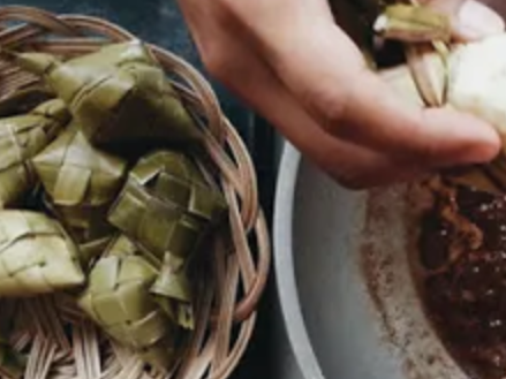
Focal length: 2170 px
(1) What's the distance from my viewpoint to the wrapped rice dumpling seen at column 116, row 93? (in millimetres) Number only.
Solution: 879
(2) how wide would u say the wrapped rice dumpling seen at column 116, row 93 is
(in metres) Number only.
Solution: 0.04
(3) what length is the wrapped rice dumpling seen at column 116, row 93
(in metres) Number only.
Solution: 0.08
